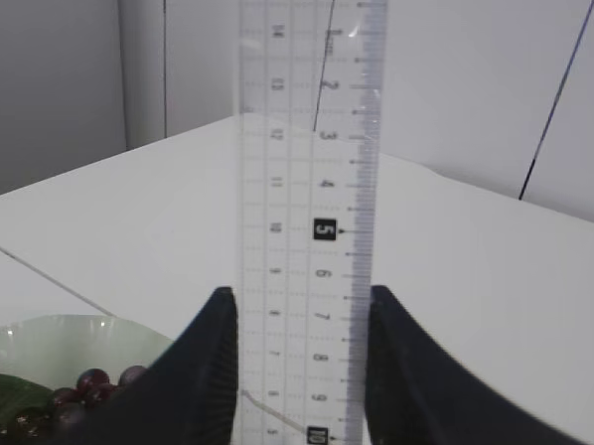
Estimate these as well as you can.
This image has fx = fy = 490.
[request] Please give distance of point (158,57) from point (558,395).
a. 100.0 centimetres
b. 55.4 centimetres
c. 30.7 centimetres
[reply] a.
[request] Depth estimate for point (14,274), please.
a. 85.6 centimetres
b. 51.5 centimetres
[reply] b.
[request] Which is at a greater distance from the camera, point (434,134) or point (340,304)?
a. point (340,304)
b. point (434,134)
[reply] b.
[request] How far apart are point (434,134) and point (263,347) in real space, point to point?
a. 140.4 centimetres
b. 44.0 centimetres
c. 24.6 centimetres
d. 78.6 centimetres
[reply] d.
